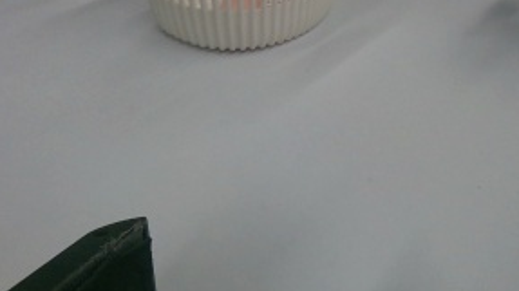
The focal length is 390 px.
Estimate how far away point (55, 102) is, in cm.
24.0
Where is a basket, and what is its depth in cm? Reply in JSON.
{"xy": [234, 20], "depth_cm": 25.8}
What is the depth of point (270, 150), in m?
0.226
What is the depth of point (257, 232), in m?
0.191
